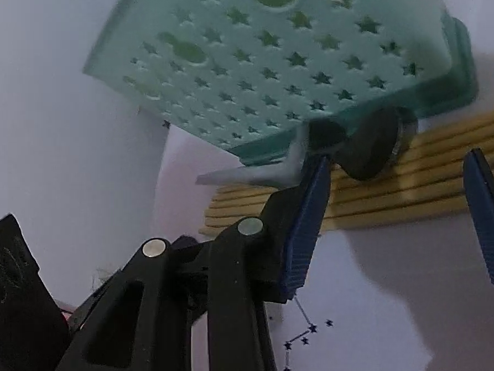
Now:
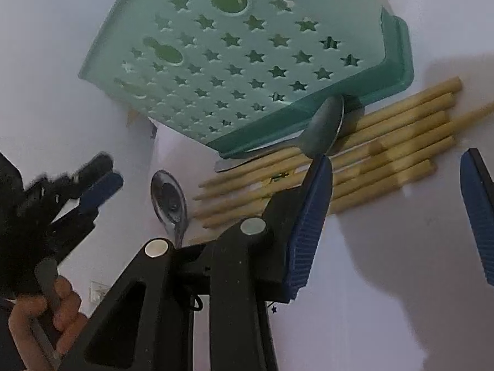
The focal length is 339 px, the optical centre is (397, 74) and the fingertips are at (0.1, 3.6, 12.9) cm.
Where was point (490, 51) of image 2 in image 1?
out of view
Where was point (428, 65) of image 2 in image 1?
out of view
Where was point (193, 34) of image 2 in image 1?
[221, 30]
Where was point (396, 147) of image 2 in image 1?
[454, 165]
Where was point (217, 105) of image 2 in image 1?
[244, 111]
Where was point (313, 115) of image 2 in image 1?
[359, 128]
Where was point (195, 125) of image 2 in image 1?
[215, 131]
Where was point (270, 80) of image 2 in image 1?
[311, 87]
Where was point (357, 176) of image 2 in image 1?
[407, 193]
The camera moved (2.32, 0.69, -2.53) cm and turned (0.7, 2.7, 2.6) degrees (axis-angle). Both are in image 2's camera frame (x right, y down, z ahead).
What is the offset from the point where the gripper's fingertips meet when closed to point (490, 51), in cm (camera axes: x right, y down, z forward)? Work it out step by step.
Match in image 1: out of view, so can't triangulate
Depth by eye ≈ 17.3 cm
Right of the camera ≈ 4.9 cm
Down from the camera ≈ -1.2 cm
Offset = (right, down, depth) − fingertips = (4.9, -1.2, 17.3) − (0.1, 3.6, 12.9) = (4.8, -4.8, 4.4) cm
Between the fingers? no
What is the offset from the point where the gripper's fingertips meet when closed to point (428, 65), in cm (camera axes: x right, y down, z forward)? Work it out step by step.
Match in image 1: out of view, so can't triangulate
Depth by eye ≈ 19.1 cm
Right of the camera = (x − centre x) × depth ÷ focal length = (428 − 397) × 19.1 ÷ 339 = 1.7 cm
Down from the camera = (y − centre y) × depth ÷ focal length = (65 − 74) × 19.1 ÷ 339 = -0.5 cm
Offset = (right, down, depth) − fingertips = (1.7, -0.5, 19.1) − (0.1, 3.6, 12.9) = (1.6, -4.1, 6.2) cm
Between the fingers? no
